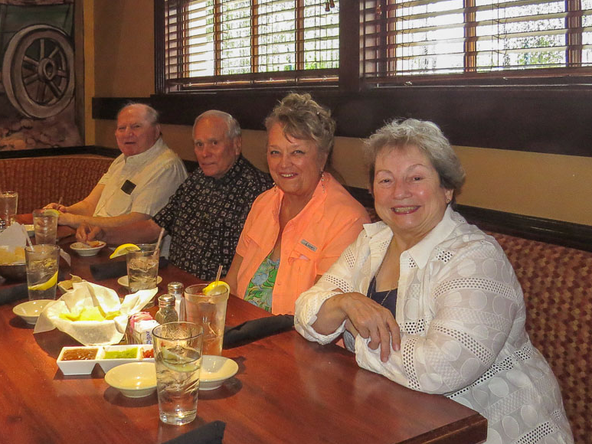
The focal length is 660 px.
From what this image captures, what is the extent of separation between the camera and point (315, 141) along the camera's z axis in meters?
2.36

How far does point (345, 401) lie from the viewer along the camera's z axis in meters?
1.24

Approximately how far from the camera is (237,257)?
2.54m

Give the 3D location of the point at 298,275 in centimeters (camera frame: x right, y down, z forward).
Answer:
(1, 18, 220)

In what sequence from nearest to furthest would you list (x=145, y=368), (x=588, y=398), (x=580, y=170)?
(x=145, y=368)
(x=588, y=398)
(x=580, y=170)

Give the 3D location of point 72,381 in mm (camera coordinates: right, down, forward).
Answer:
(-450, 321, 1338)

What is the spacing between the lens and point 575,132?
2.04m

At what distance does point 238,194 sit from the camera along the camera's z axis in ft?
9.55

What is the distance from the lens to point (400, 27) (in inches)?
108

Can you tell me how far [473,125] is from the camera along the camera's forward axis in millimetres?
2341

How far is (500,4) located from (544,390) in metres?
1.35

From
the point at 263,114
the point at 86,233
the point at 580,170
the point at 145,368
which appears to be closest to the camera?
the point at 145,368

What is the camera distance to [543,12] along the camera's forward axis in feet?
7.16

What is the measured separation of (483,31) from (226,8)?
1.87 metres

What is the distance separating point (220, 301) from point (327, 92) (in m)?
1.75

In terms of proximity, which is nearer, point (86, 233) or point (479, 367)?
point (479, 367)

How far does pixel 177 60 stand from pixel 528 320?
10.1 feet

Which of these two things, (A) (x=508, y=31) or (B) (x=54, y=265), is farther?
(A) (x=508, y=31)

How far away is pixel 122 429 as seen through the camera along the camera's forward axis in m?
1.14

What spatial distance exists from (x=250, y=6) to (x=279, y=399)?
281cm

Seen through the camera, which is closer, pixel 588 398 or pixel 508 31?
pixel 588 398

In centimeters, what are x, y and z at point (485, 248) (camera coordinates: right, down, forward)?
(45, 6, 159)

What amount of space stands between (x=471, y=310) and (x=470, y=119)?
108cm
